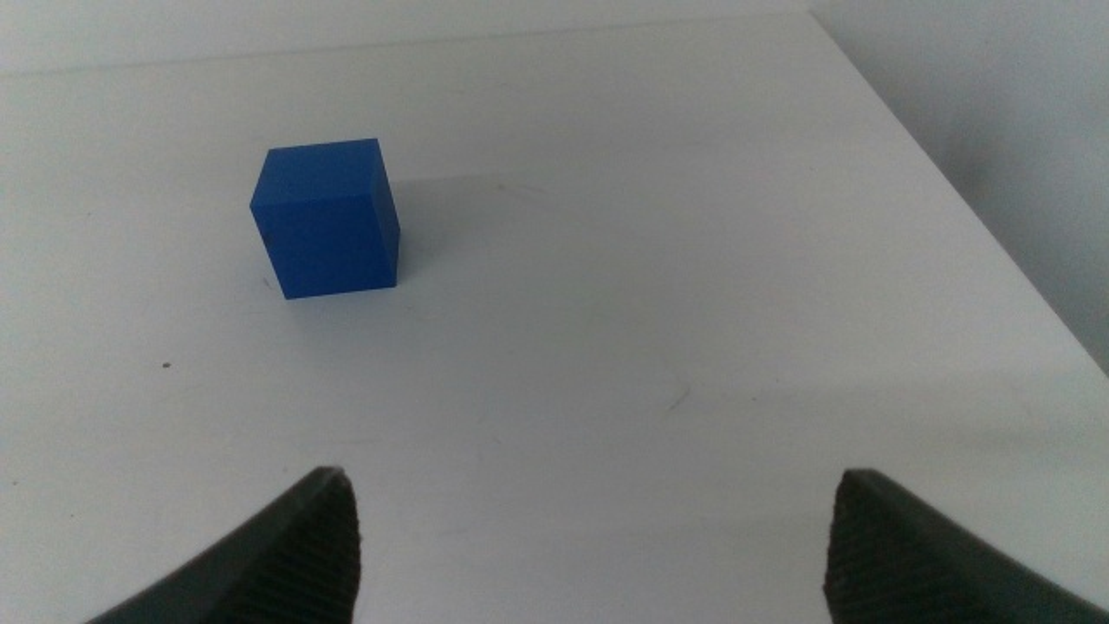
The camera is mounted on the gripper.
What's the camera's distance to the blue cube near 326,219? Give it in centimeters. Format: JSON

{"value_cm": 34}

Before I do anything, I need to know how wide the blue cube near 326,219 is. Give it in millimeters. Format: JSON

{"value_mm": 64}

